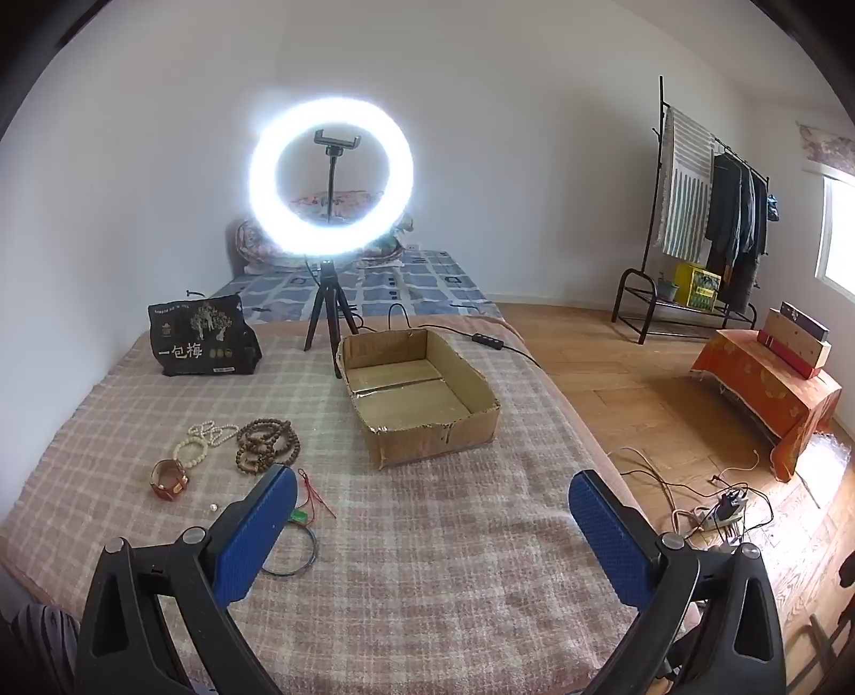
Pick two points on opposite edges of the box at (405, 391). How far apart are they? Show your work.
True span ≈ 19.4 cm
Edges: (353, 404), (481, 374)
Apparent span = √((481 − 353)² + (404 − 374)²) = 131 px
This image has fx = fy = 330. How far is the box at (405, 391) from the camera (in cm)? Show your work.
Distance = focal length × true span ÷ apparent span = 330 × 19.4 ÷ 131 = 48.9 cm
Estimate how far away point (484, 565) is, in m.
0.28
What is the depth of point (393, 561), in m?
0.28
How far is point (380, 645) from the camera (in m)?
0.20
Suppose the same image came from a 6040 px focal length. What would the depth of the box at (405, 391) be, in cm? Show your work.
Distance = focal length × true span ÷ apparent span = 6040 × 19.4 ÷ 131 = 894.5 cm
